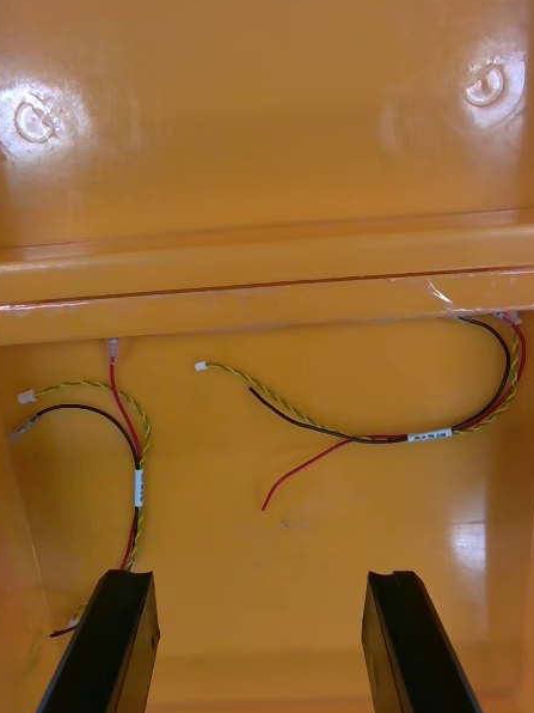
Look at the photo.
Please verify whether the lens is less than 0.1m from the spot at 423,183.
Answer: nope
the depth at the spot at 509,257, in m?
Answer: approx. 0.173m
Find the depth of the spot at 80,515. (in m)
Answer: approx. 0.275m
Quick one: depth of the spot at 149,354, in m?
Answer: approx. 0.248m
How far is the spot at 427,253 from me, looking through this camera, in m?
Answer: approx. 0.172m
